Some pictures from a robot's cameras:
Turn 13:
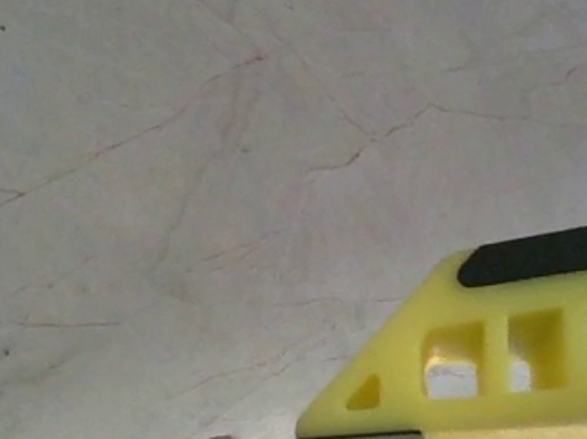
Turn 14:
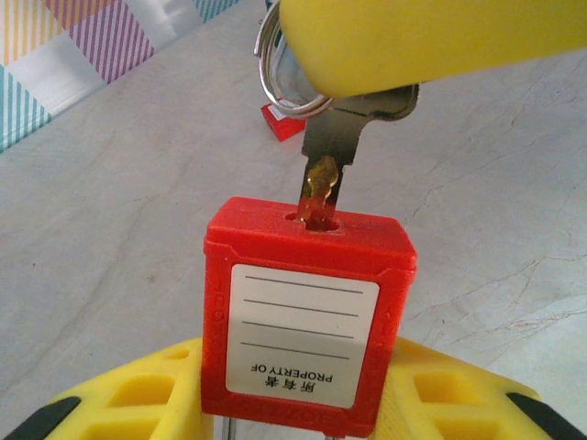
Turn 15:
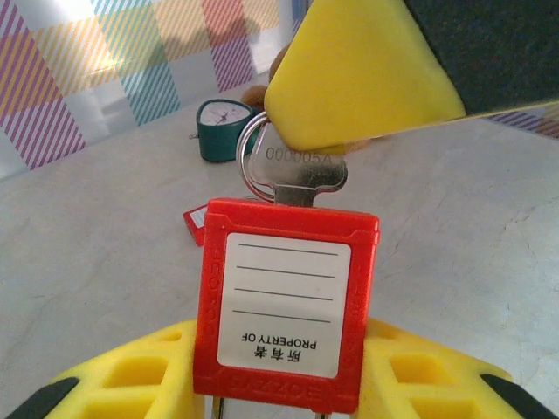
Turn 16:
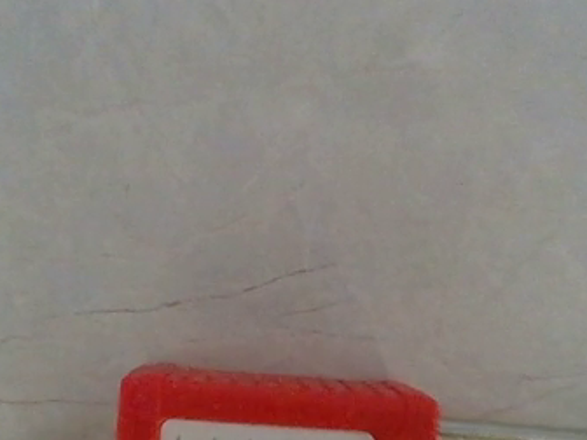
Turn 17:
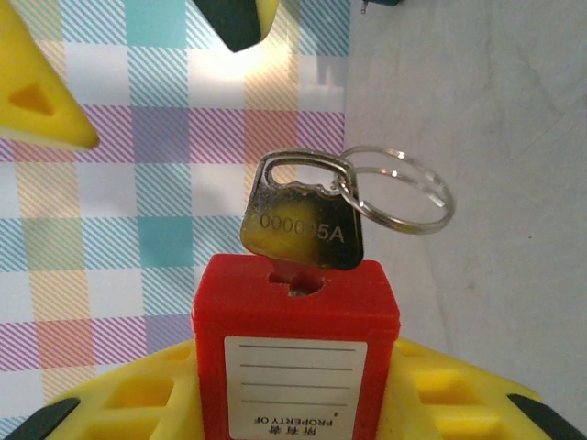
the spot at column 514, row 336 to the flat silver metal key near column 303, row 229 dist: 239 mm.
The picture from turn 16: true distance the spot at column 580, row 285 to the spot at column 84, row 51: 94 mm.
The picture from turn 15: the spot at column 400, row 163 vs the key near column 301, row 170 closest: The key near column 301, row 170.
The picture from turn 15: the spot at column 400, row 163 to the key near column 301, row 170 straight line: 395 mm.
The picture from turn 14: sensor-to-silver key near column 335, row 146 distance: 68 mm.
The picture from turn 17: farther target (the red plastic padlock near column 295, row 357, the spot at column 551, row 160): The spot at column 551, row 160.
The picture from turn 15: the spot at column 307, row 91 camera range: 70 mm.
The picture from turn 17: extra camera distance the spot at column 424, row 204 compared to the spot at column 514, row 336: 110 mm.
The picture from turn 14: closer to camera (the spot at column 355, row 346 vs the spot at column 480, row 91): The spot at column 355, row 346.
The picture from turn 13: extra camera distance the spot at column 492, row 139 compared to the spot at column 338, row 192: 44 mm.
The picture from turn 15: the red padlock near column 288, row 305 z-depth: 72 mm.
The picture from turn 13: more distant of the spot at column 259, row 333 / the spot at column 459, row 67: The spot at column 459, row 67.
